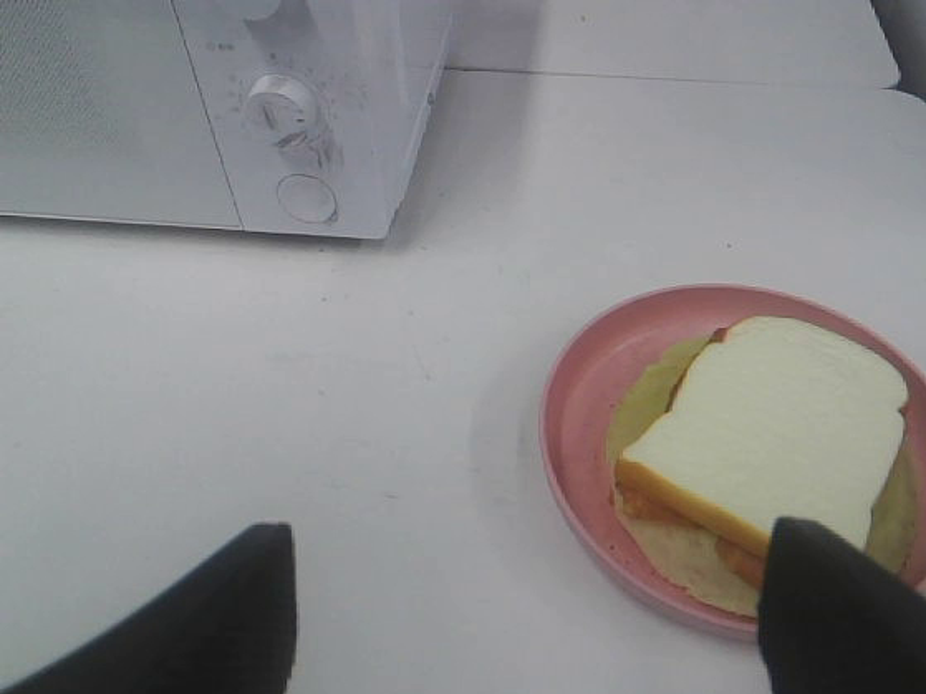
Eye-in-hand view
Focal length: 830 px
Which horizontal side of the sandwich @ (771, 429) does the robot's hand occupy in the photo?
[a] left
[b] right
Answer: [a]
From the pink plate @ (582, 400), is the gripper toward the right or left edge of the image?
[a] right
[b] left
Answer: [b]
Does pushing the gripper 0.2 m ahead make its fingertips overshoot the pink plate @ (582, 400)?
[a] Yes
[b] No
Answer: [b]
